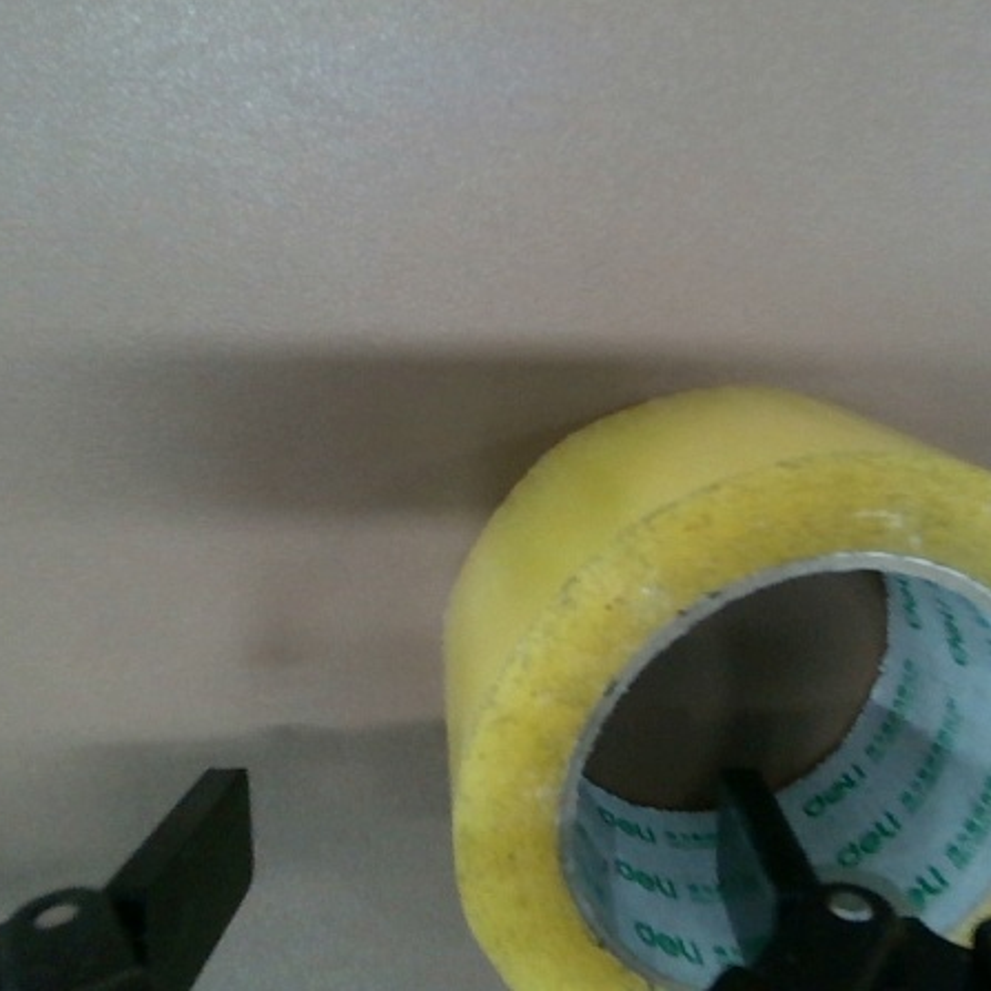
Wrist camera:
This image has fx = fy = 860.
Q1. What move do the gripper fingers need, in their own frame, to reach the tape at (732, 575), in cm?
A1. 4 centimeters right, 5 centimeters up and 5 centimeters back, gripper frame.

